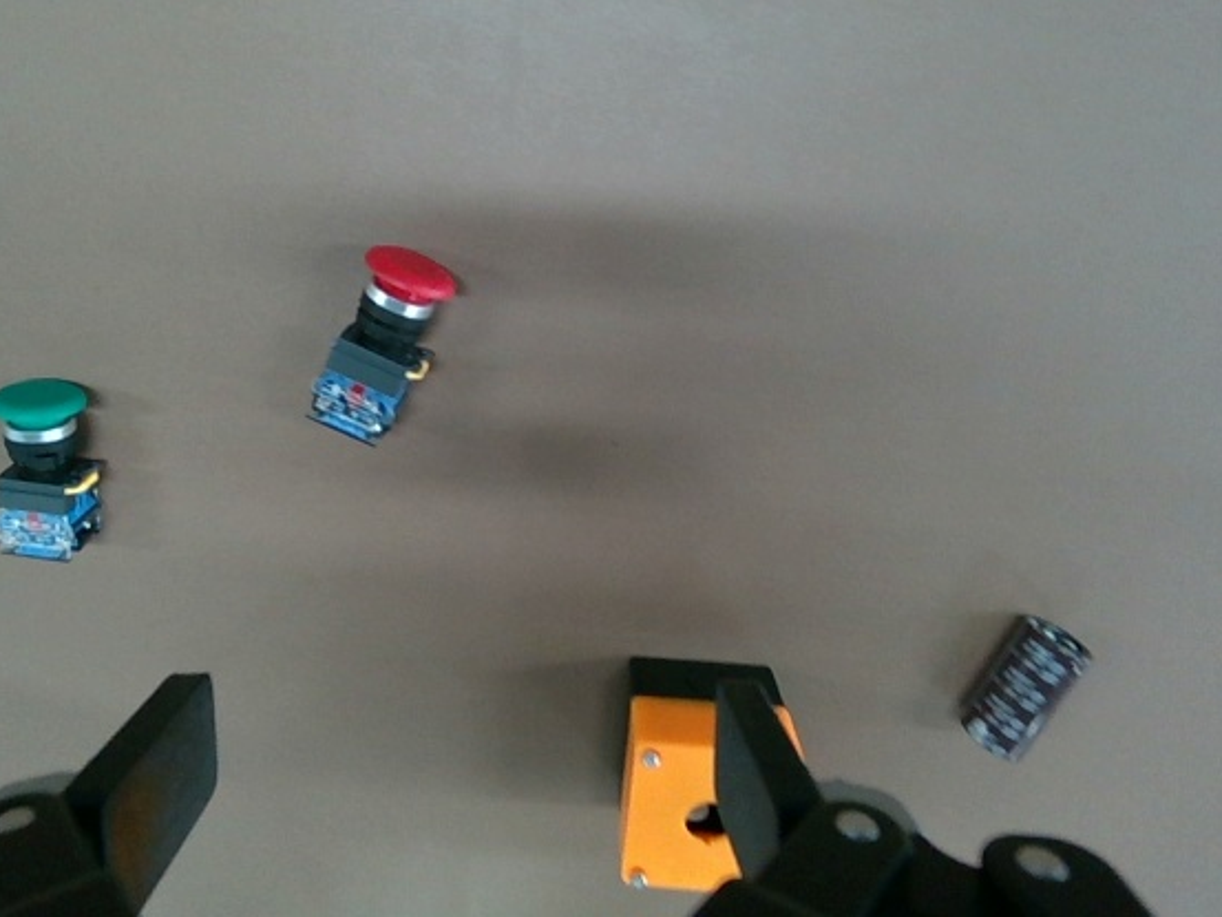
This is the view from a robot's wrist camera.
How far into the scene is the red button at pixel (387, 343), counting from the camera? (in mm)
354mm

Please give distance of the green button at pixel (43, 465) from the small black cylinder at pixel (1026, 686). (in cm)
45cm

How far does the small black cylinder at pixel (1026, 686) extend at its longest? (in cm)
7cm

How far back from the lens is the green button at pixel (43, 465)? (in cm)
38cm

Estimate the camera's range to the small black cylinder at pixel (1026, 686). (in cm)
39cm

